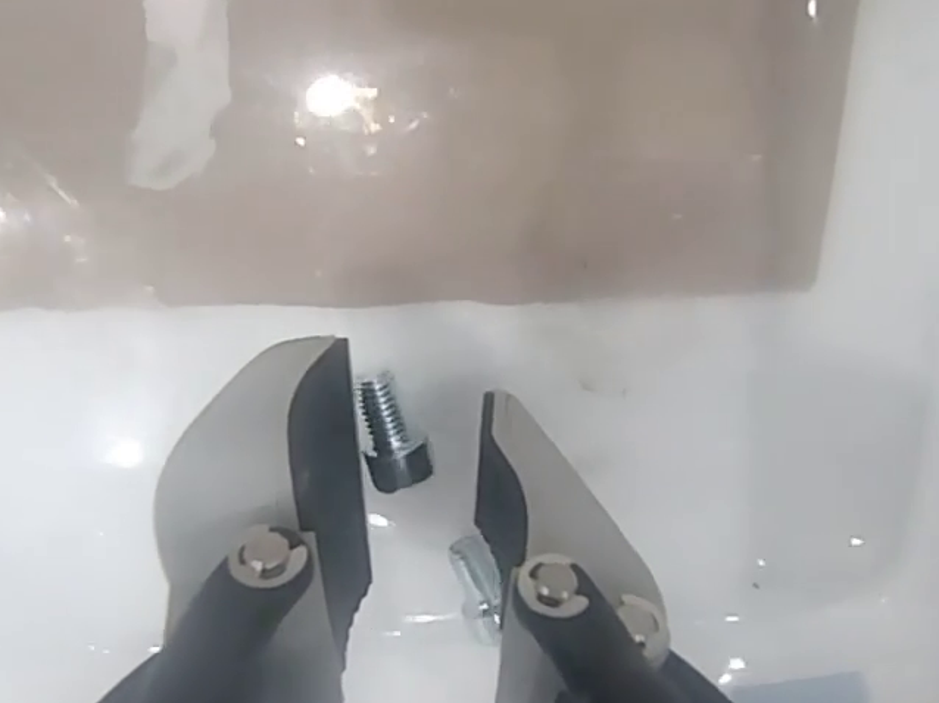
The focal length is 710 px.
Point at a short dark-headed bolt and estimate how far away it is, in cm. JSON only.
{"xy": [396, 437], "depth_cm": 12.7}
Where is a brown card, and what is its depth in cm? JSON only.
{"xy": [271, 94], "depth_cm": 11.3}
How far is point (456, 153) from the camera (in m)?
0.11
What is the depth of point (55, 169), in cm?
12.3
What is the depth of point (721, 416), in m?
0.13
